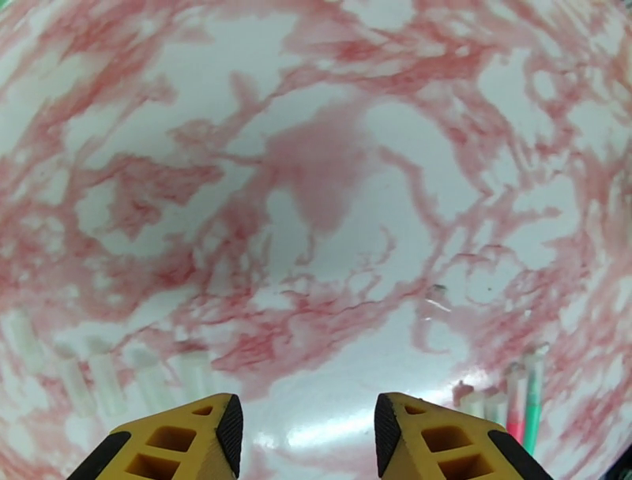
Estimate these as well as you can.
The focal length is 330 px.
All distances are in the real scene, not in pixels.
The estimated distance from pixel 284,467 to pixel 145,142 is 7.9 in.
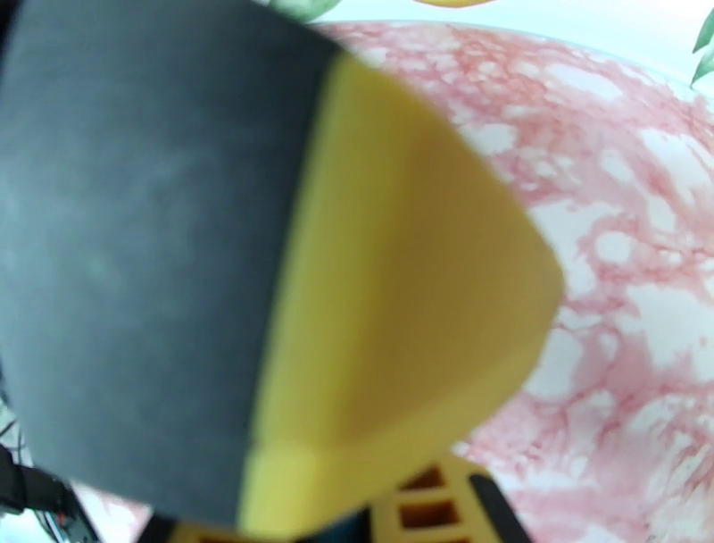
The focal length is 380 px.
The estimated distance from pixel 590,106 to pixel 572,149 is 2.4 in.
